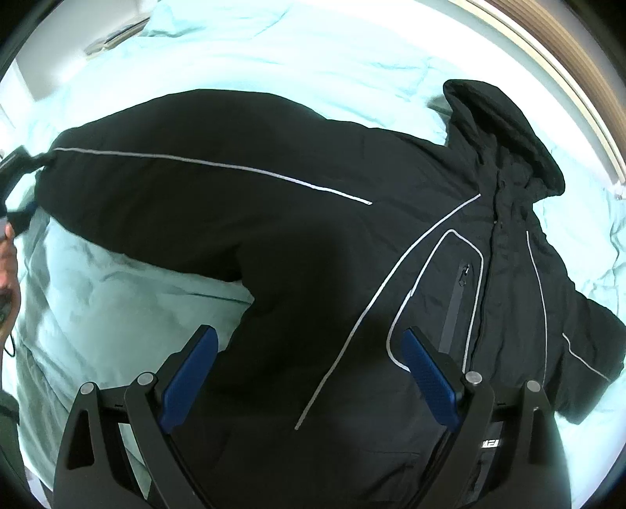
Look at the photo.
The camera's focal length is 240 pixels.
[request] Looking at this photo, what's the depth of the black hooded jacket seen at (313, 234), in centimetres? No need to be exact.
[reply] 20 cm
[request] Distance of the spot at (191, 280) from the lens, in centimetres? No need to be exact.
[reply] 19 cm
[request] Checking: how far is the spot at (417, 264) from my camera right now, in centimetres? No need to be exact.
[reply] 22 cm
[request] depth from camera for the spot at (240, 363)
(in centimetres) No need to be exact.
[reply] 17 cm
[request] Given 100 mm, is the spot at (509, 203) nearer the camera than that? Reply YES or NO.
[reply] NO
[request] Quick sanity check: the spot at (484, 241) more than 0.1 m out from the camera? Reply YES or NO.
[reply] YES
